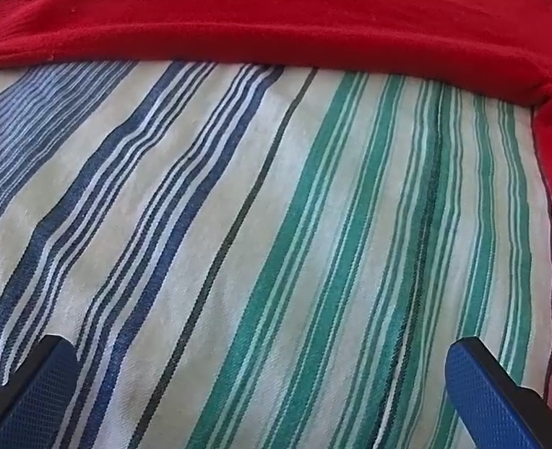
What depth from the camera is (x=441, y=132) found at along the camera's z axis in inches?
7.27

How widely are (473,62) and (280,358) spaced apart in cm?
17.9

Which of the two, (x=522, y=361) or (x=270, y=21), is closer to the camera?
(x=522, y=361)

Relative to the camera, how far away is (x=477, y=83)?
208mm

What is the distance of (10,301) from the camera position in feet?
0.393

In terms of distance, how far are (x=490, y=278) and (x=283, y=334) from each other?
3.13 inches

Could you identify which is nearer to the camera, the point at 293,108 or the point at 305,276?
the point at 305,276

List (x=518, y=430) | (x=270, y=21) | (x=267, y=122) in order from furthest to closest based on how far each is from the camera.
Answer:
(x=270, y=21) > (x=267, y=122) > (x=518, y=430)

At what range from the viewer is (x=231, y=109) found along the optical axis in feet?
0.560

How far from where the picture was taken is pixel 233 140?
0.537ft

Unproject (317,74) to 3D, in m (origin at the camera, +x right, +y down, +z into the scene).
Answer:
(0.019, -0.066, 0.189)

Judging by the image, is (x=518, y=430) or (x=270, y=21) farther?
(x=270, y=21)

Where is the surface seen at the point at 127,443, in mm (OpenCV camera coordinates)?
(-41, 62, 109)

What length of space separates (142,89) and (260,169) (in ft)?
0.204

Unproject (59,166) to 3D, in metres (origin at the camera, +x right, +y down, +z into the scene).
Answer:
(-0.078, -0.021, 0.146)

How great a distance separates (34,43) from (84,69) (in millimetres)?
33

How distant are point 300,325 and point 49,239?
0.277ft

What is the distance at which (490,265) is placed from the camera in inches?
5.95

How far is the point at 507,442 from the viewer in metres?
0.075

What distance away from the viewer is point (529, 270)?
0.153 metres

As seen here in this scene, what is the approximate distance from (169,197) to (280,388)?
0.235 feet

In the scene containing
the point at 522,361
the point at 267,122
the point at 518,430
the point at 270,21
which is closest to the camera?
the point at 518,430

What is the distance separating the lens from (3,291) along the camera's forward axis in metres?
0.121
